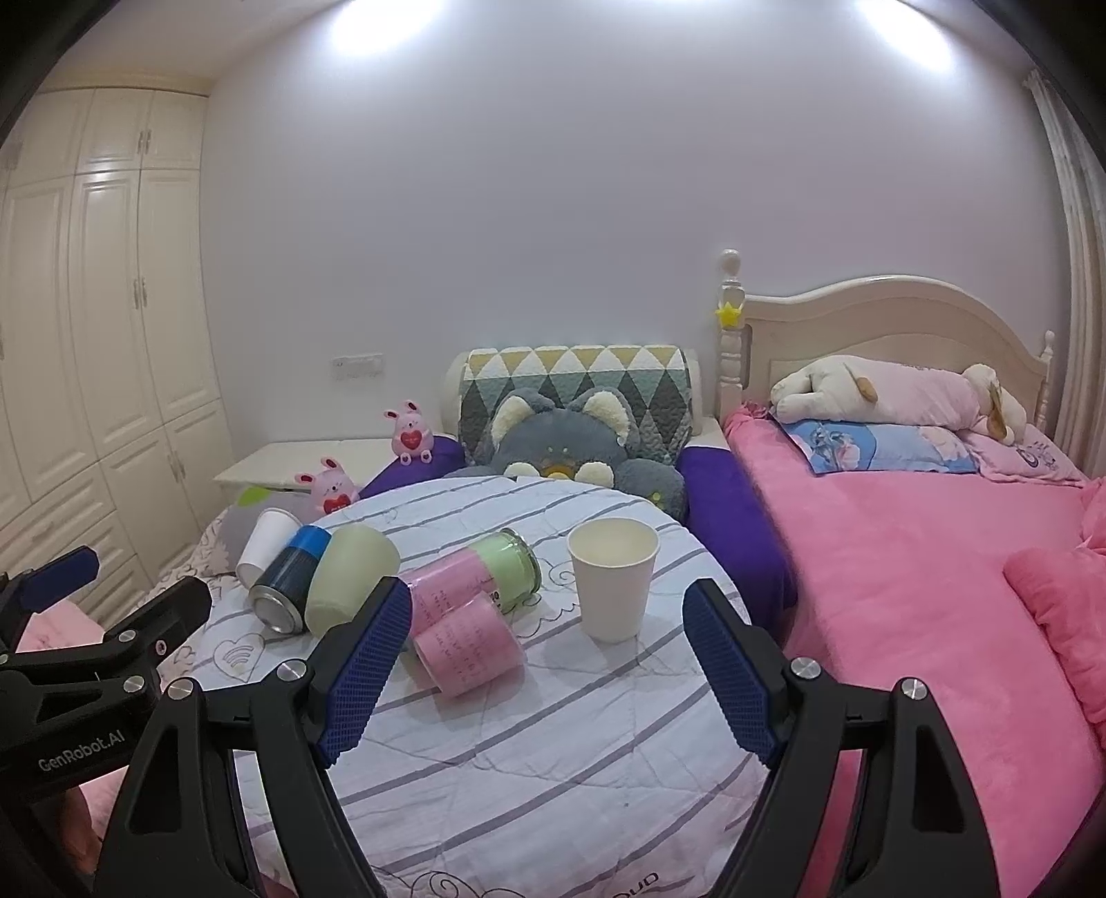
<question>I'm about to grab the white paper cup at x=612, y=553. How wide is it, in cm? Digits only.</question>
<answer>5.4</answer>
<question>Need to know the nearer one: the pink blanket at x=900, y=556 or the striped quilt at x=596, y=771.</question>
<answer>striped quilt</answer>
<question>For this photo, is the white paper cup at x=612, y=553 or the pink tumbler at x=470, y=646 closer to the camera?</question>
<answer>pink tumbler</answer>
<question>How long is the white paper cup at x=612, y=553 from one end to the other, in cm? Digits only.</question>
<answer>10.2</answer>
